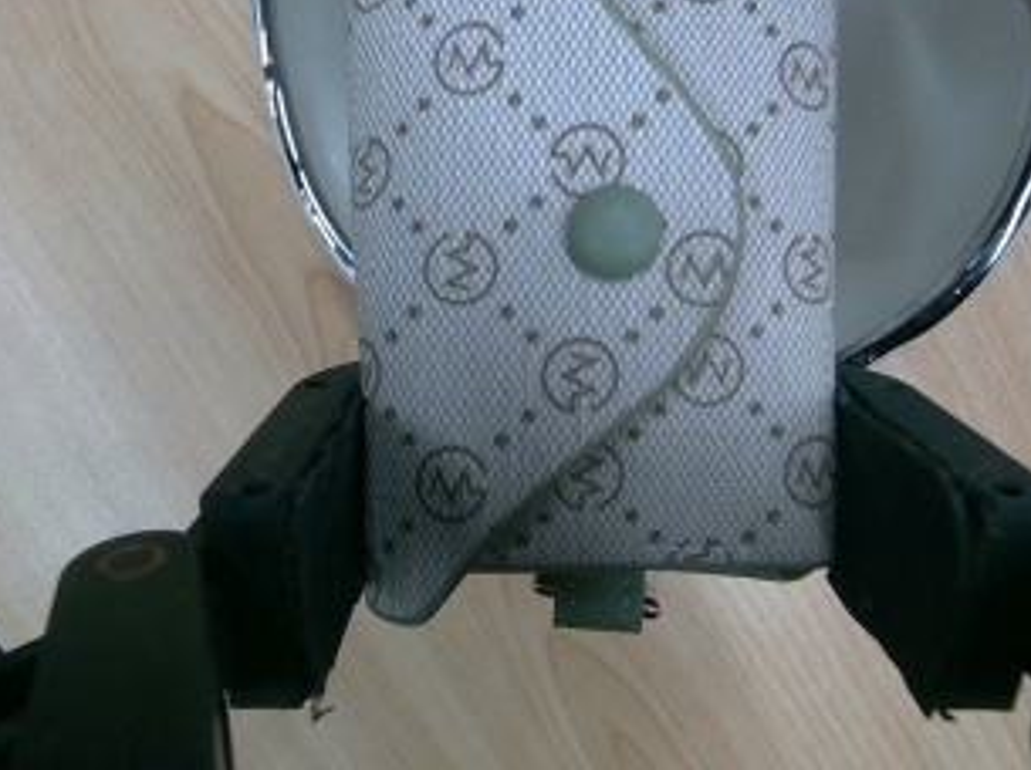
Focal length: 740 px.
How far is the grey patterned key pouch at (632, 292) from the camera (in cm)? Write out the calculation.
Actual size ≈ 5.4 cm
Edges: (360, 292), (829, 292)
Apparent size = 829 - 360 = 469 px
Depth = focal length * actual size / apparent size = 740 * 5.4 / 469 = 8.5 cm
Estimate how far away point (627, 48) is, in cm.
8.0
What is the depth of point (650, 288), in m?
0.082
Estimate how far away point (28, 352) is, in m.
0.195
